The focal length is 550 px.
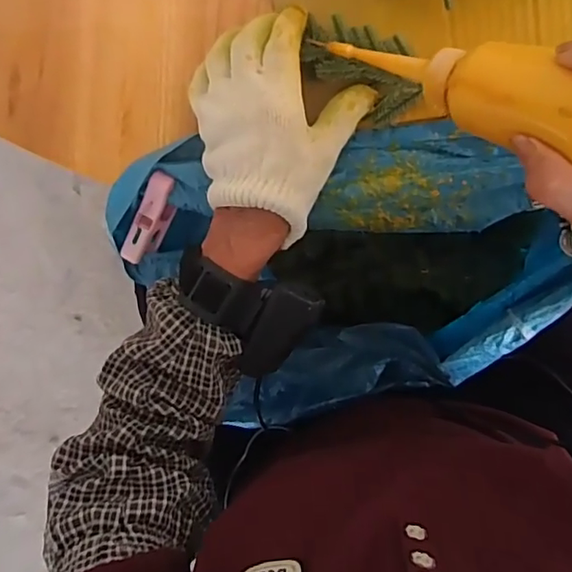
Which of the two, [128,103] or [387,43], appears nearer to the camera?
[387,43]

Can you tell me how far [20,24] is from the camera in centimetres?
40.8

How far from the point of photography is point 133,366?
36.8 cm

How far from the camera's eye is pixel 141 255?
411 mm

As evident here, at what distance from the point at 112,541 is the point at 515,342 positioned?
340 millimetres

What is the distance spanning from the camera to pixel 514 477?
31.7 cm

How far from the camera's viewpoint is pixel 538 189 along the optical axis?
25.2 cm

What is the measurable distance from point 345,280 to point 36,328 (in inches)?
34.87

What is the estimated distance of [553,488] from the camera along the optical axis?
0.307 metres

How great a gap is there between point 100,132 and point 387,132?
21.0cm

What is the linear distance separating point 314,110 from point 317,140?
0.070 ft

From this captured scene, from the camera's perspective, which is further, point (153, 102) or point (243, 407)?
point (243, 407)

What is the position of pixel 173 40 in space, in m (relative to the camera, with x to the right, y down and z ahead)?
(-0.081, -0.176, 0.392)

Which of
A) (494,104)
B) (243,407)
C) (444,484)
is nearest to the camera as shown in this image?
(494,104)

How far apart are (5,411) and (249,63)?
115.0 centimetres

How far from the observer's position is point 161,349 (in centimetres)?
35.0

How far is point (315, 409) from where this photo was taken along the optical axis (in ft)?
1.709

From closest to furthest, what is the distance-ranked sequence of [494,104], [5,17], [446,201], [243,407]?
[494,104]
[446,201]
[5,17]
[243,407]

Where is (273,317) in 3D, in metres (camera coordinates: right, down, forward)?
(-0.008, 0.020, 0.353)

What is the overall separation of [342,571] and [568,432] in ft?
1.411

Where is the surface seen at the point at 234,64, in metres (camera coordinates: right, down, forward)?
(-0.032, -0.136, 0.336)

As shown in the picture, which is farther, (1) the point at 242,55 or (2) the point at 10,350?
(2) the point at 10,350

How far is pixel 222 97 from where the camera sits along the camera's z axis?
33.9 cm
